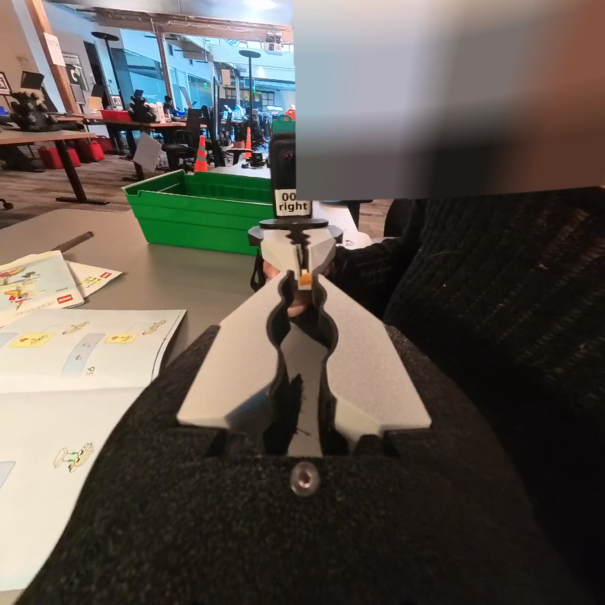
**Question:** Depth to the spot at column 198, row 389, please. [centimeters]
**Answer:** 7.1 cm

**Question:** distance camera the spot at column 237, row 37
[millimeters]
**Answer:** 4812 mm

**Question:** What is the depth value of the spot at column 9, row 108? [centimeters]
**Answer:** 408.7 cm

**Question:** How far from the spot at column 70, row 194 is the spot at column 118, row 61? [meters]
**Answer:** 3.816 m

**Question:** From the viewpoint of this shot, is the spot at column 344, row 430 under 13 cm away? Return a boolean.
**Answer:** True

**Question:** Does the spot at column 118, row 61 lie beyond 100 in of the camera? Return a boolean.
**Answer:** True

